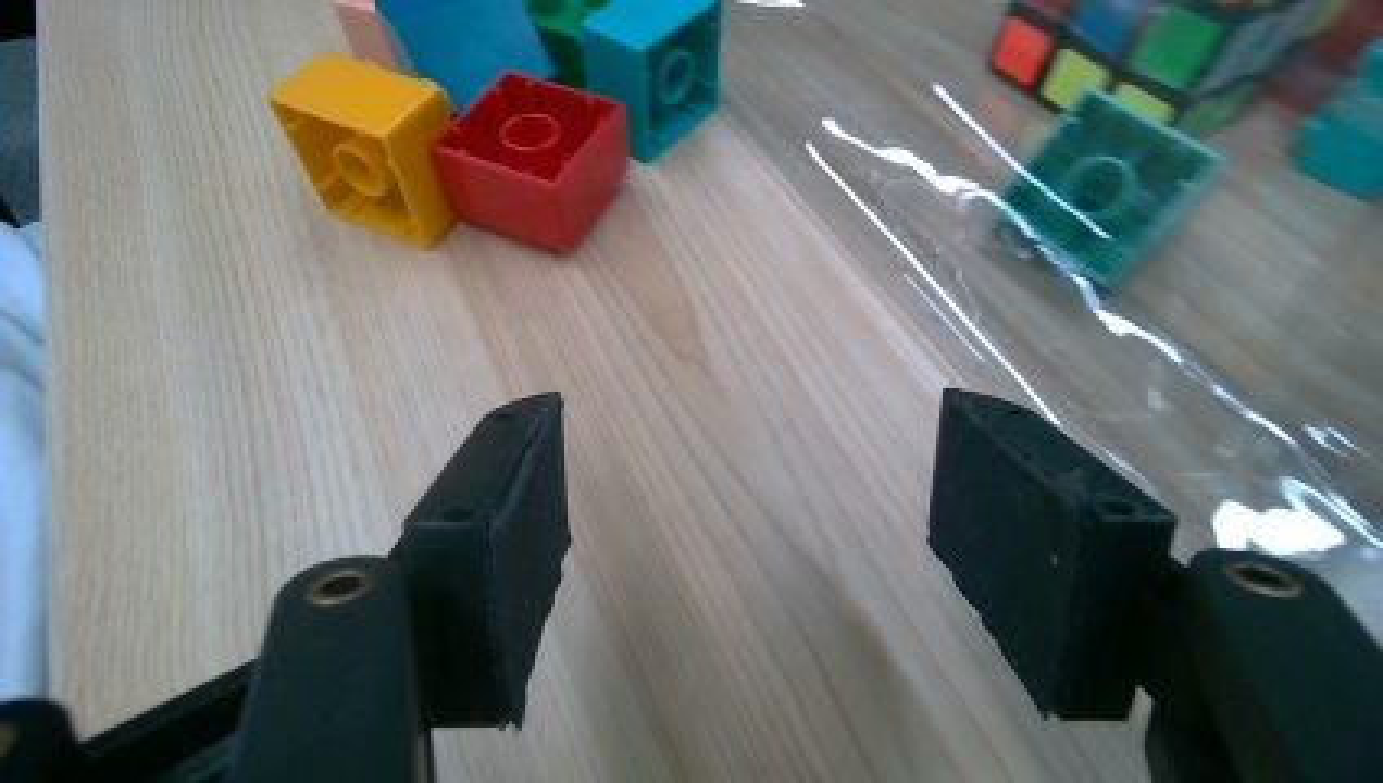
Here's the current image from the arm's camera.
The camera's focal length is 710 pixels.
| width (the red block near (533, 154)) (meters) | 0.039 |
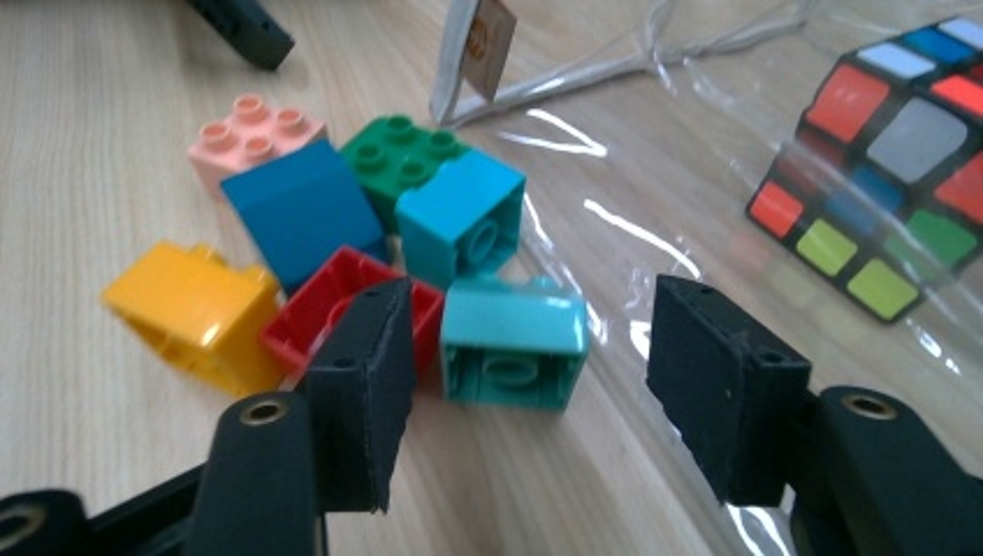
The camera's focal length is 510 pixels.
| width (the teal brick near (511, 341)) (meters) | 0.031 |
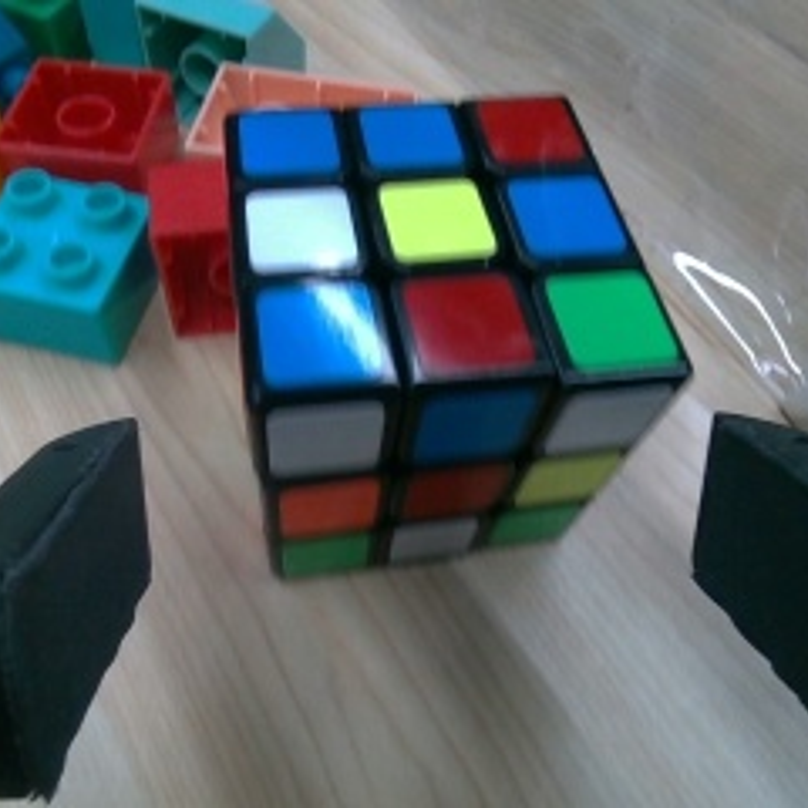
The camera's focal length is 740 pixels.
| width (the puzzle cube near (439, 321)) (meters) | 0.054 |
